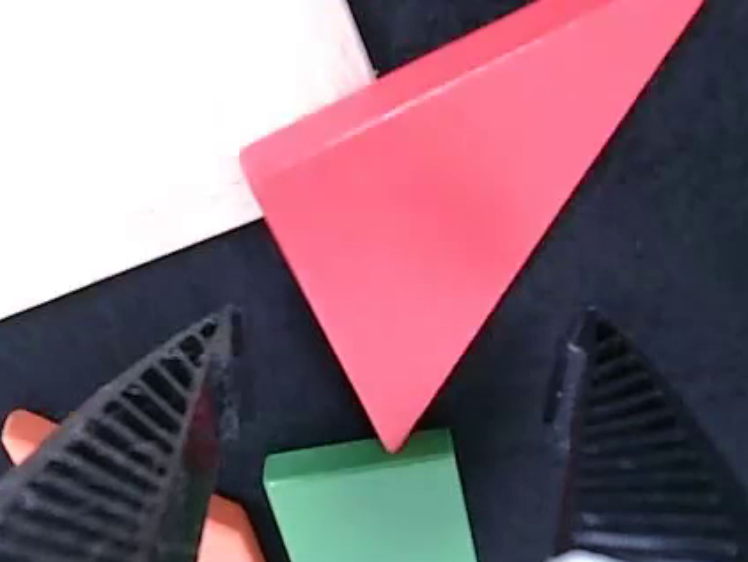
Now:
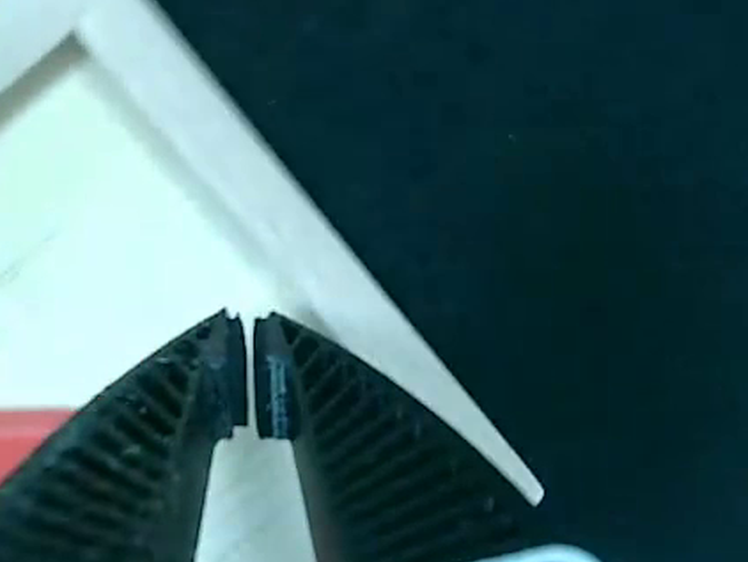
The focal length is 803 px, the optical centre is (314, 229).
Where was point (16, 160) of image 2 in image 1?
out of view
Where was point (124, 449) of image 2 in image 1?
on the gripper
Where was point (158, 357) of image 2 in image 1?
on the gripper
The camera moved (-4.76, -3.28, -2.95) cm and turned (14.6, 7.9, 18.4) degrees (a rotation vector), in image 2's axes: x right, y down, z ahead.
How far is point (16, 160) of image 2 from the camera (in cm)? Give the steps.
Same point in image 1: out of view, so can't triangulate
Depth ≈ 12.6 cm
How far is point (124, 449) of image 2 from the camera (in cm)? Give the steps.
Same point in image 1: it moves with the camera, so can't triangulate
Depth ≈ 9.7 cm
